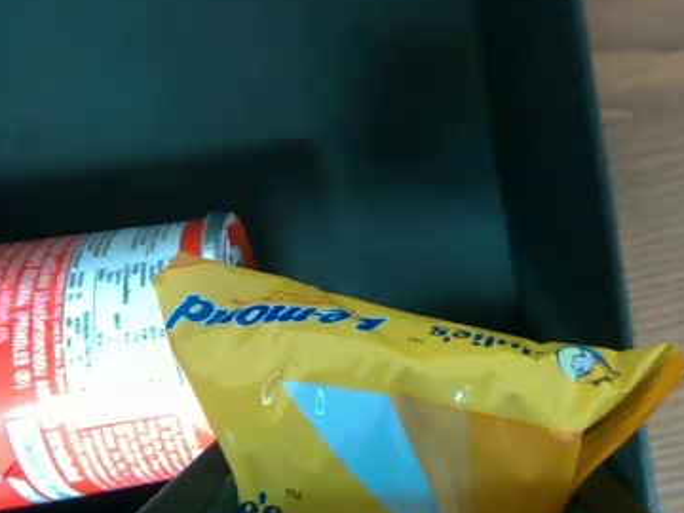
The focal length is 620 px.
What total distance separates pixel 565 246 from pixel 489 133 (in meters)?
0.059

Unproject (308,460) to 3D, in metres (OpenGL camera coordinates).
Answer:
(-0.004, -0.024, -0.073)

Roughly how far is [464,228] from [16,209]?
14.1 cm

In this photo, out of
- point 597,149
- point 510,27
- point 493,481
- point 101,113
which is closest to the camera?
point 493,481

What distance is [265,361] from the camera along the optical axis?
77 mm

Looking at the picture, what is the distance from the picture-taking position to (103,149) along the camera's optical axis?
19.9cm

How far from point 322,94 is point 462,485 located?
15.5 centimetres

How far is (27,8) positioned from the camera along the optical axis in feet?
0.648

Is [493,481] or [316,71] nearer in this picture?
[493,481]

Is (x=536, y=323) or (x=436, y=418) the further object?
(x=536, y=323)

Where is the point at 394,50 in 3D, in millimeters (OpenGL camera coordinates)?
(18, 69, -202)

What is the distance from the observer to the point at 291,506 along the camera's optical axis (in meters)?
0.073

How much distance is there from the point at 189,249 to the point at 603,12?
16.6 centimetres

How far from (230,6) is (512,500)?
0.586 feet

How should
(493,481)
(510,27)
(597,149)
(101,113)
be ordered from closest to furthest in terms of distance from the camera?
(493,481) < (597,149) < (510,27) < (101,113)

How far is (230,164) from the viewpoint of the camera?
200 mm

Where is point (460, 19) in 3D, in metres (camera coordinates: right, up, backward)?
(0.040, 0.080, -0.203)

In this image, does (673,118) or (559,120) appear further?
(673,118)

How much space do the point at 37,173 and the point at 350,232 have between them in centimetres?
9.9

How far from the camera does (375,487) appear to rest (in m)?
0.071

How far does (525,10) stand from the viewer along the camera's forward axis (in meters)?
0.165

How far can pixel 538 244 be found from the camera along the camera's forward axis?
0.583 ft

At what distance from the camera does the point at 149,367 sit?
131 mm
